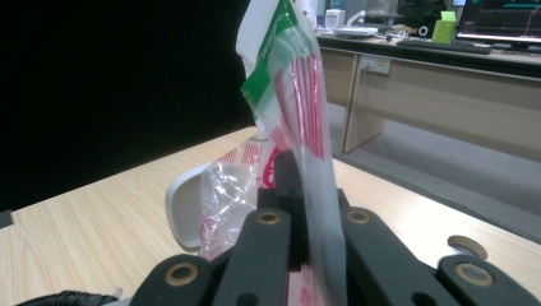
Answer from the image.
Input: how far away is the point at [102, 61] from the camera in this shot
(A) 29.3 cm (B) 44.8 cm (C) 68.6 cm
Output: (C) 68.6 cm
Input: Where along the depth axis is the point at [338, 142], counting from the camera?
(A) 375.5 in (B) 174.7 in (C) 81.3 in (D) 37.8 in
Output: (C) 81.3 in
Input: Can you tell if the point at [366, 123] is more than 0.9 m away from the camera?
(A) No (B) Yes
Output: (B) Yes
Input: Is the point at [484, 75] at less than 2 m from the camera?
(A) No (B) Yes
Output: (B) Yes
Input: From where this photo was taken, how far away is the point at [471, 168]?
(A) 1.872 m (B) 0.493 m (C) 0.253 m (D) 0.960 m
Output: (A) 1.872 m
